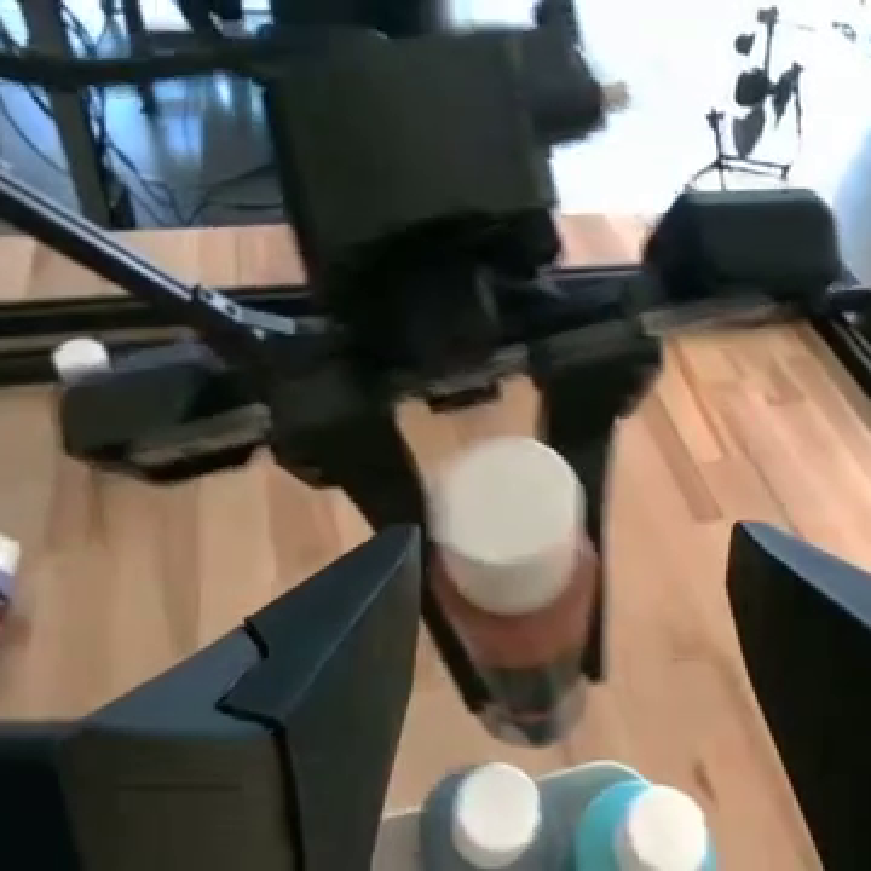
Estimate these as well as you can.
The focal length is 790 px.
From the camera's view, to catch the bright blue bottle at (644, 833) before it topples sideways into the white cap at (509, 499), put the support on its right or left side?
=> Left.
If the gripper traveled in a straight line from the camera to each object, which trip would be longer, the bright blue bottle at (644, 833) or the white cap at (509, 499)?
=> The bright blue bottle.
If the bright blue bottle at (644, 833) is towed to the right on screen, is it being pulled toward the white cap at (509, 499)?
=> No.
